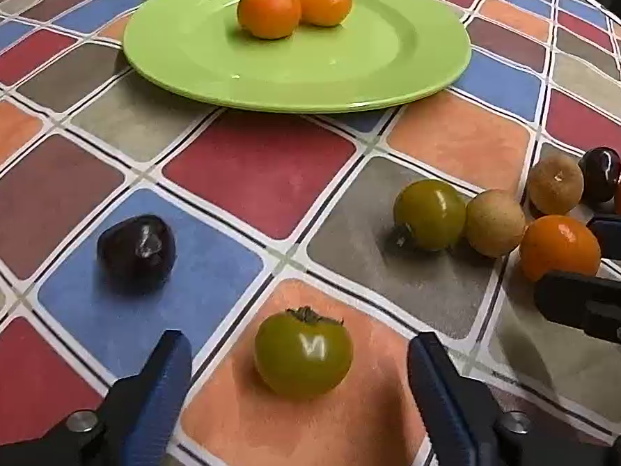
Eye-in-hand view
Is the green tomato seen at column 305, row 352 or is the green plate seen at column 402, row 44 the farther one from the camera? The green plate
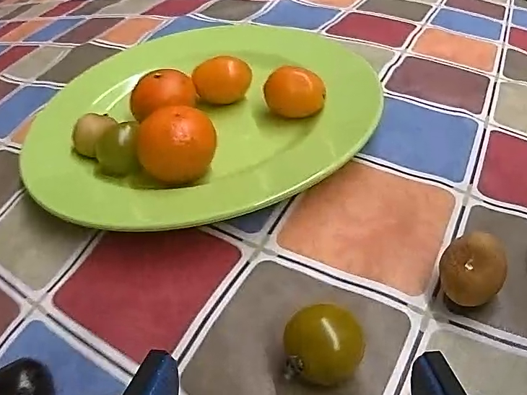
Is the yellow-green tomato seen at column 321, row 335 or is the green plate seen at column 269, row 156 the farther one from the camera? The green plate
